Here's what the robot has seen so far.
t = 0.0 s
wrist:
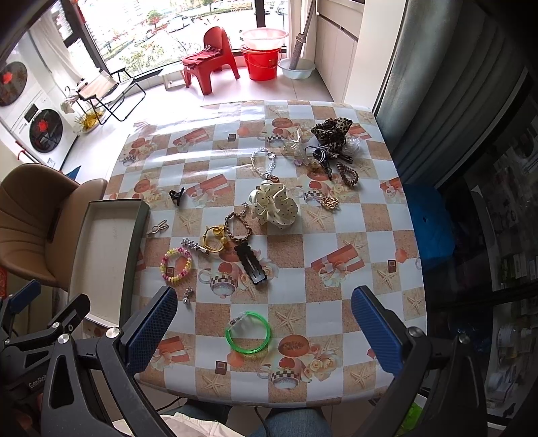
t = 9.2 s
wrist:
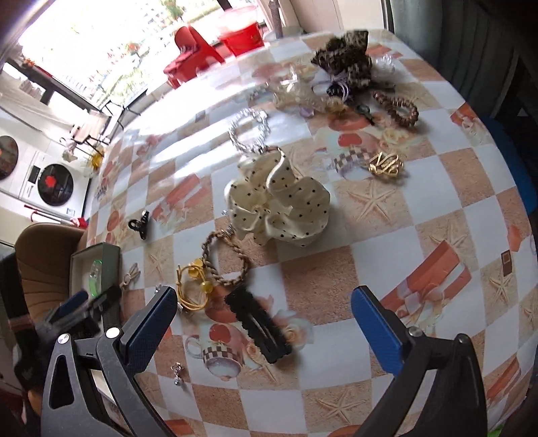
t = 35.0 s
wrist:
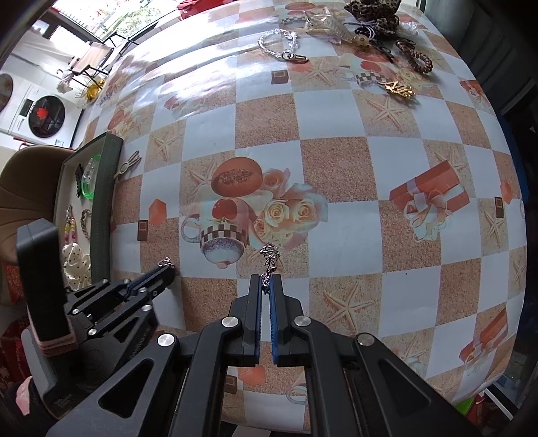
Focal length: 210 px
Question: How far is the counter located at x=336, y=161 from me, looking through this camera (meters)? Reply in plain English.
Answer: Relative to the camera, the counter located at x=336, y=161 sits at a depth of 0.173m.

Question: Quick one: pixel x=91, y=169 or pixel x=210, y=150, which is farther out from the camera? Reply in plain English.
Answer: Checking pixel x=210, y=150 against pixel x=91, y=169, the farther from the camera turns out to be pixel x=91, y=169.

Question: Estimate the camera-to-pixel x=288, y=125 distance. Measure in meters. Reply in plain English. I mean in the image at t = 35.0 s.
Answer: The depth of pixel x=288, y=125 is 0.187m.

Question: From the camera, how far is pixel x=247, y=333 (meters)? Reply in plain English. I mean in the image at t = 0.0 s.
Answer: Measured from the camera, pixel x=247, y=333 is 0.326m away.

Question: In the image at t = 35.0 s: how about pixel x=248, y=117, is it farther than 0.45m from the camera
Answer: No

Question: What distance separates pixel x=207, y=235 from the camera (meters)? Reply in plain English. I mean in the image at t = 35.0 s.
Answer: In camera coordinates, pixel x=207, y=235 has a depth of 0.198m.

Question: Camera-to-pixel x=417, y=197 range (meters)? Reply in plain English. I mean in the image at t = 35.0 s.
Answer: Seen from the camera, pixel x=417, y=197 lies at a depth of 0.151m.

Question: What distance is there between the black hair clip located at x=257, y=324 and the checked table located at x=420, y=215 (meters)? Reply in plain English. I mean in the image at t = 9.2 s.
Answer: In the real scene, the black hair clip located at x=257, y=324 and the checked table located at x=420, y=215 are separated by 0.183m, point to point.

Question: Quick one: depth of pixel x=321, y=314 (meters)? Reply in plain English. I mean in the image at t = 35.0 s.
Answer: From where the picture was taken, pixel x=321, y=314 is about 0.166m away.

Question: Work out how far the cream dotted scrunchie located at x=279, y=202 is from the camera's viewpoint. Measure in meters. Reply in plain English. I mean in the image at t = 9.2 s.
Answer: Measured from the camera, the cream dotted scrunchie located at x=279, y=202 is 0.168m away.

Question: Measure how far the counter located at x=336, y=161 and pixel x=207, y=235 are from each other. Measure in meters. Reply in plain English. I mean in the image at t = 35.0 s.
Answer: The counter located at x=336, y=161 and pixel x=207, y=235 are 0.141m apart.

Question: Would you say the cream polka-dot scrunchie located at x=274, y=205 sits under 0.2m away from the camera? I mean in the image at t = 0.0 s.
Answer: No

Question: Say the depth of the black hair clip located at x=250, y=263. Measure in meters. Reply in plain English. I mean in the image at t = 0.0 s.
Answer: From where the picture was taken, the black hair clip located at x=250, y=263 is about 0.367m away.

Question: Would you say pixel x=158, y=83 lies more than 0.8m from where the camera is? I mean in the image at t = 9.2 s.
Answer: Yes

